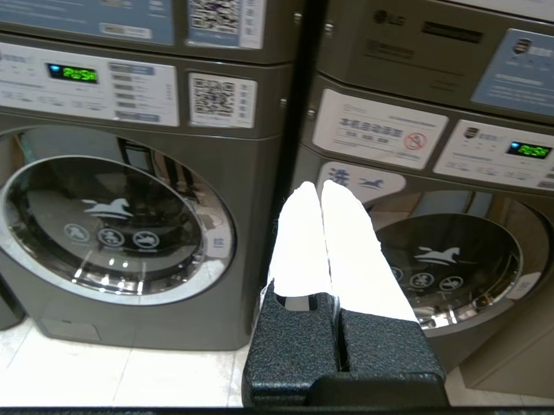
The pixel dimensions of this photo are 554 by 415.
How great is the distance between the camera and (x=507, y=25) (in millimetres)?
454

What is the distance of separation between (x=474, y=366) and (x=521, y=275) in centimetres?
53.1

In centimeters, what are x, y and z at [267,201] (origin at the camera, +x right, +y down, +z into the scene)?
(-1.9, -1.3, 77.1)

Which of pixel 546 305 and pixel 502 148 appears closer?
pixel 502 148

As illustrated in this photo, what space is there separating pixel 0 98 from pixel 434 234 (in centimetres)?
79.0

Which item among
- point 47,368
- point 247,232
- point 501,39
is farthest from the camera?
point 47,368

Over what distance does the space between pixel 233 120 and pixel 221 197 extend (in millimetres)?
177

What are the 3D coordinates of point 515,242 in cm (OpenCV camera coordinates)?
(49.2, 7.3, 76.1)

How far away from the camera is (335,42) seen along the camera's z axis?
1.684 ft

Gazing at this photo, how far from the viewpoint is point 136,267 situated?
0.906m

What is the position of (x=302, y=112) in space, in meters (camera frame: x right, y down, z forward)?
(0.044, -0.167, 0.662)

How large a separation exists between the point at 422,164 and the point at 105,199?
59.8 cm

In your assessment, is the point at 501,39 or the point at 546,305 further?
the point at 546,305

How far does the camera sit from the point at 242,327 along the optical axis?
3.695 feet

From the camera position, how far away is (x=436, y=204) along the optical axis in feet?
2.228

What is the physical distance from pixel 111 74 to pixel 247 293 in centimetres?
63.4

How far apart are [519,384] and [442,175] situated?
983 millimetres

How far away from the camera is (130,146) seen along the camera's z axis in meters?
0.654

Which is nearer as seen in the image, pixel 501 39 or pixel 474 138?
pixel 501 39

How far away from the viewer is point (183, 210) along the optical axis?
0.773 metres

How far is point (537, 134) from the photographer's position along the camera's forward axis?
1.826 ft

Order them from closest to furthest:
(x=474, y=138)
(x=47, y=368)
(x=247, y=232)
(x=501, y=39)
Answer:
1. (x=501, y=39)
2. (x=474, y=138)
3. (x=247, y=232)
4. (x=47, y=368)

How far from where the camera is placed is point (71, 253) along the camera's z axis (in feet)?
2.920
